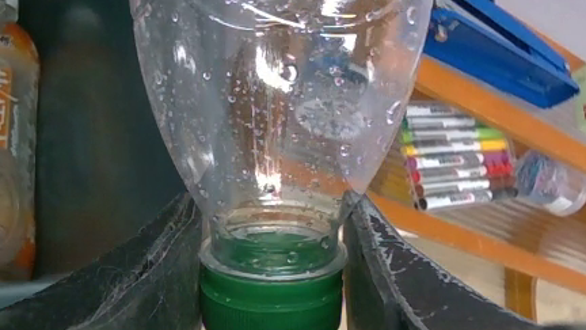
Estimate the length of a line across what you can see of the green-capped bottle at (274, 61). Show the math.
True size ≈ 5.4 cm
Opposite edges: (139, 57), (415, 67)
Size in the image = √((415 - 139)² + (67 - 57)²) = 276 px
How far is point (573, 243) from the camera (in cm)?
64.2
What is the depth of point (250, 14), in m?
0.10
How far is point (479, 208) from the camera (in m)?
0.58
